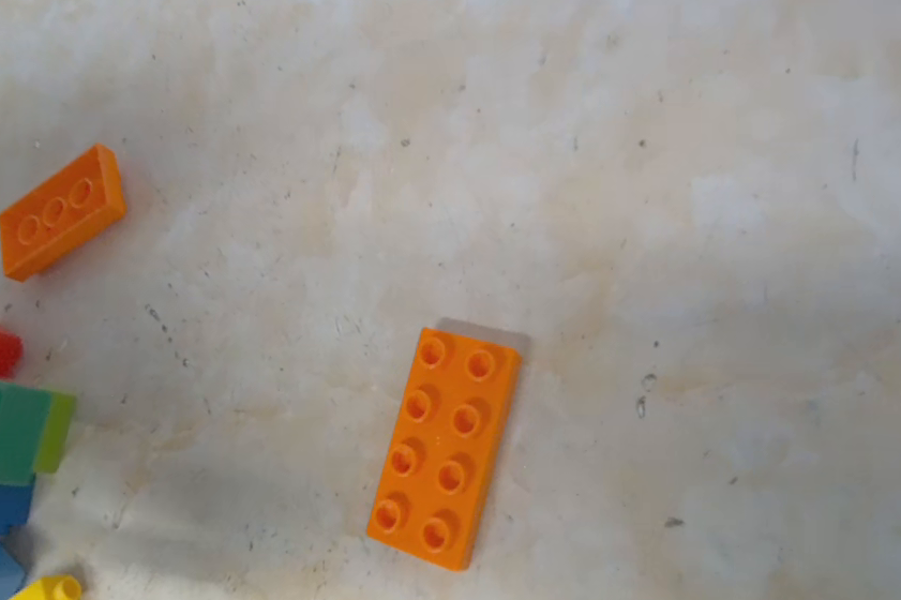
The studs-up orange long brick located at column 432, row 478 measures 3 cm across.
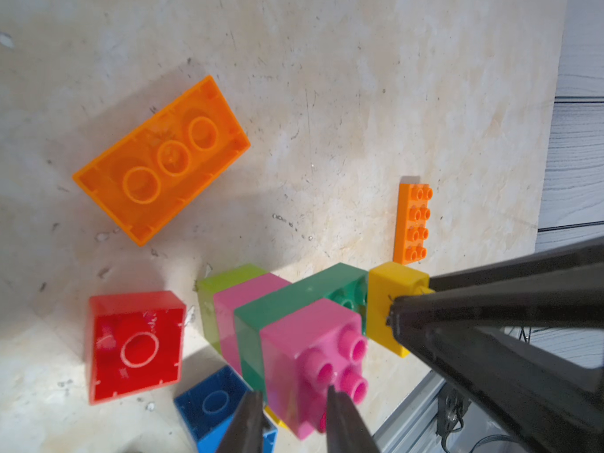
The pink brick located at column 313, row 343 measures 3 cm across.
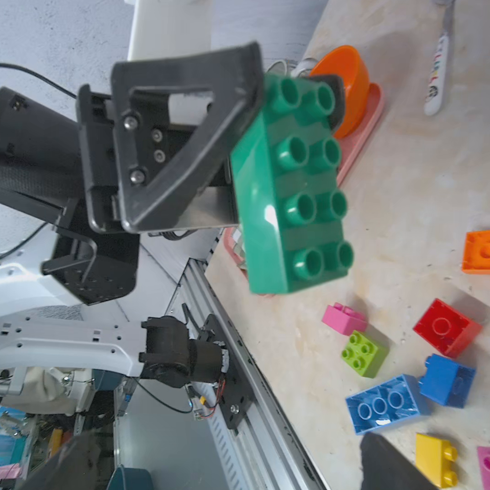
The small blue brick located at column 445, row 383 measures 4 cm across.
